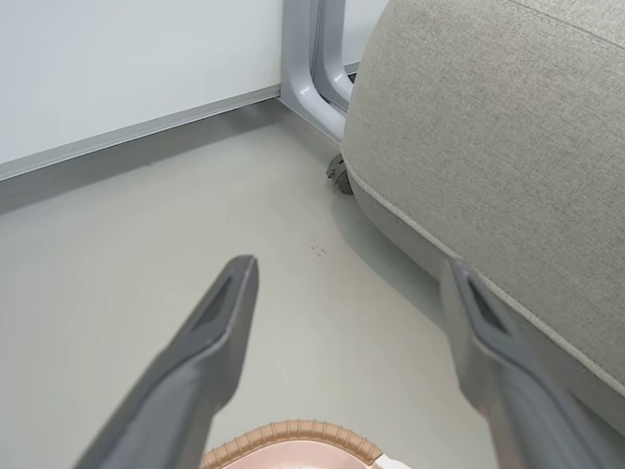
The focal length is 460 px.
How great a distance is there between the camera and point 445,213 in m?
0.416

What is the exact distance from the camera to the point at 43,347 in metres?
0.449

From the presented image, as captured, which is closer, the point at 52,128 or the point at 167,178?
the point at 52,128

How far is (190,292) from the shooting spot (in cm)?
51.1

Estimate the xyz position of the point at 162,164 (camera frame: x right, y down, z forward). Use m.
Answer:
(-0.209, -0.100, 0.657)

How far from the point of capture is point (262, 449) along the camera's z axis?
26.8cm

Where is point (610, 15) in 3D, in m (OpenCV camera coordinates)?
(0.207, -0.152, 0.303)

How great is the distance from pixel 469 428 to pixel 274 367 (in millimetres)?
201

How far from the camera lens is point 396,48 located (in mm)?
403

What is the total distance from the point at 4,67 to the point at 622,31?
53.5 cm

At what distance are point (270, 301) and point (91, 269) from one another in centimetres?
20.4

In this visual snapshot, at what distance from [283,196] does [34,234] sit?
0.306m

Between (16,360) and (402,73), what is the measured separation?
44.7 cm

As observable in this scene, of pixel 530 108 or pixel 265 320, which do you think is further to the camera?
pixel 265 320

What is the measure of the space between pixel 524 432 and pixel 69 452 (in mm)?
428

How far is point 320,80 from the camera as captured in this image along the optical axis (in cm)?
72.7

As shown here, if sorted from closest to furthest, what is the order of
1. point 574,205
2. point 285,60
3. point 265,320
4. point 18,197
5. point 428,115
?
point 574,205 → point 428,115 → point 265,320 → point 18,197 → point 285,60

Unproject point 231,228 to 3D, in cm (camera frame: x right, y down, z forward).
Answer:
(-10.0, -0.8, 58.5)

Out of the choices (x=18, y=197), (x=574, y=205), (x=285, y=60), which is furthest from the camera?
(x=285, y=60)

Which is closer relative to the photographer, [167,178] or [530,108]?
[530,108]

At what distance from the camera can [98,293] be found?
499 millimetres

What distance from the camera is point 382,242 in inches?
23.41

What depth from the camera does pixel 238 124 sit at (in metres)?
0.745
